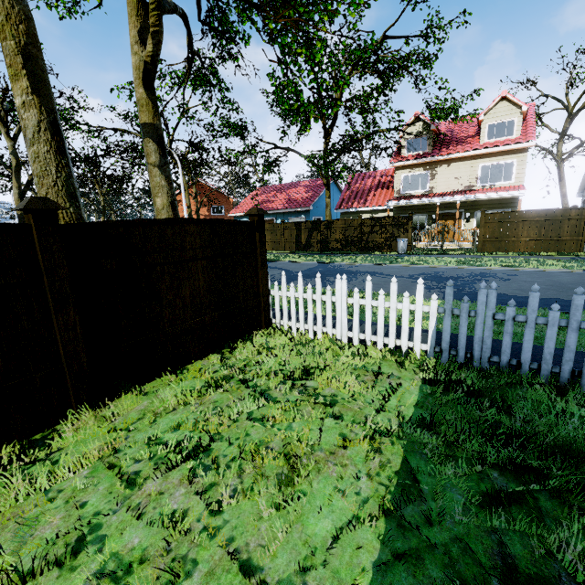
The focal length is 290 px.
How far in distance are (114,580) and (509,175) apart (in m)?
24.5

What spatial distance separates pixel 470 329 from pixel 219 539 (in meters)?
5.26

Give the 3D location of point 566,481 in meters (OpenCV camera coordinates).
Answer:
(2.01, 1.39, 2.15)

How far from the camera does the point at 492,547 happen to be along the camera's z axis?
173cm

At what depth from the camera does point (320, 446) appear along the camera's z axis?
8.50 feet

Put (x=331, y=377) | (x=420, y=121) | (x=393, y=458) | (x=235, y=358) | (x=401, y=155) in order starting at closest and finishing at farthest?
(x=393, y=458), (x=331, y=377), (x=235, y=358), (x=420, y=121), (x=401, y=155)

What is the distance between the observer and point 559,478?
212cm

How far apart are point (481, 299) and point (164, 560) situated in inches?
159

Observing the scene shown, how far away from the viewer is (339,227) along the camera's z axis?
21.6 meters

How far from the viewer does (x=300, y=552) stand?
174cm

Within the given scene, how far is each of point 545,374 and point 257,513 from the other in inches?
145

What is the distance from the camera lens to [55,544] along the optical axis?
1835 millimetres

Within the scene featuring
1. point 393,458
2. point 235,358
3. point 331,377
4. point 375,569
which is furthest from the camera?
point 235,358

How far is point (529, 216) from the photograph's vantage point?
15586 millimetres

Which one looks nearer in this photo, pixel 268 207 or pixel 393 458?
pixel 393 458

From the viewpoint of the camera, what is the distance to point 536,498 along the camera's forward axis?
2.03m

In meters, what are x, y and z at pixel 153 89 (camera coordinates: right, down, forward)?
(-5.09, -7.43, 10.68)

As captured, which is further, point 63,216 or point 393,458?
point 63,216

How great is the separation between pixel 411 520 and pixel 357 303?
3093mm

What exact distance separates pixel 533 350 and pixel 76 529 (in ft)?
18.9

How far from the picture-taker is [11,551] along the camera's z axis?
180 cm

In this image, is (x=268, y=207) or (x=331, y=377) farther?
(x=268, y=207)

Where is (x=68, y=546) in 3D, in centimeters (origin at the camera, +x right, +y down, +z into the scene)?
(-140, 158, 182)
